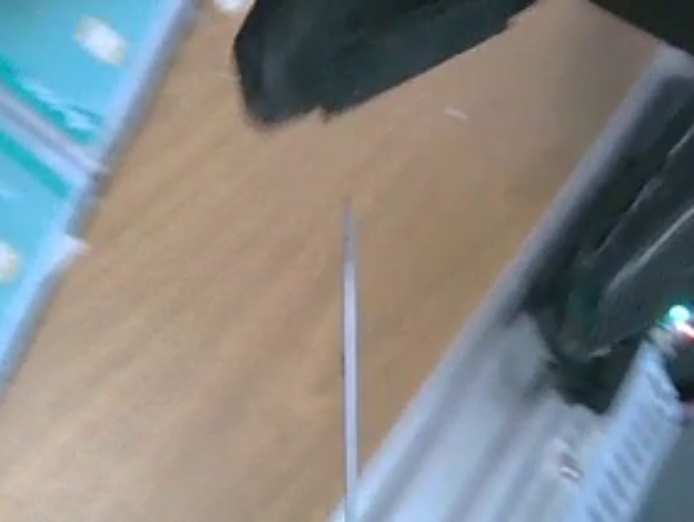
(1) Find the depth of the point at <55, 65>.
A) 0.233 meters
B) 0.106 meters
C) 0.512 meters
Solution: A) 0.233 meters
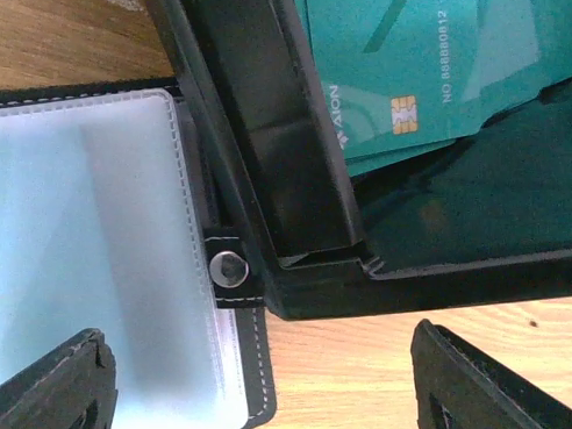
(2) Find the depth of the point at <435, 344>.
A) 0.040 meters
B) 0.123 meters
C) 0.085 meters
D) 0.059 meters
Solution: C) 0.085 meters
